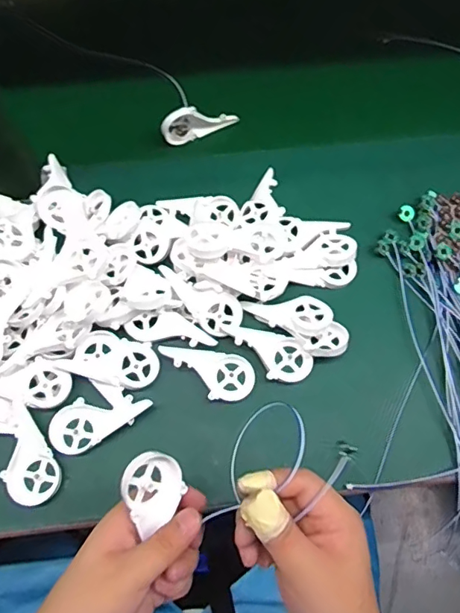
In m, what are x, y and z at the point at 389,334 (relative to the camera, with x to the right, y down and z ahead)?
(0.166, 0.029, 0.518)

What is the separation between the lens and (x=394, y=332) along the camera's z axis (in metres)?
0.518

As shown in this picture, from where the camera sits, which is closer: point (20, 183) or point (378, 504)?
point (20, 183)

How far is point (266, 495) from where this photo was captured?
12.42 inches

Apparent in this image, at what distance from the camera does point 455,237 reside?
53.0cm

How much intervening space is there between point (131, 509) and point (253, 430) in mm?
154

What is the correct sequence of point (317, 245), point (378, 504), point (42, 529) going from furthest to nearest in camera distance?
point (378, 504) → point (317, 245) → point (42, 529)

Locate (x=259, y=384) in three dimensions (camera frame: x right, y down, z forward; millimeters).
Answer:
(29, 76, 482)

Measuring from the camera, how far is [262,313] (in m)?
0.508

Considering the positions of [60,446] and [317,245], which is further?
[317,245]

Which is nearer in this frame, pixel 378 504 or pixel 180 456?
pixel 180 456

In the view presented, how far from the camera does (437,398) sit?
48.5 cm

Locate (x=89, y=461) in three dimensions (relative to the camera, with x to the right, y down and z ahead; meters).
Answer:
(-0.130, 0.144, 0.461)

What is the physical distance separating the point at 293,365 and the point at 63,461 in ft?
0.768

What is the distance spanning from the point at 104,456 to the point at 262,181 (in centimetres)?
34.4

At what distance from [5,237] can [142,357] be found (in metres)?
0.177

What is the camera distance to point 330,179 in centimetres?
58.4

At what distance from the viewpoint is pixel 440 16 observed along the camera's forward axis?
4.774ft

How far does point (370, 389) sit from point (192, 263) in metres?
0.219

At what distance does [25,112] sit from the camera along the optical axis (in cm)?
59.3

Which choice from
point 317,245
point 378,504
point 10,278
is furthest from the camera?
point 378,504

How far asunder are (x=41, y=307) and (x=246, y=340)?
20.0 centimetres

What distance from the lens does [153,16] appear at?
1496 millimetres
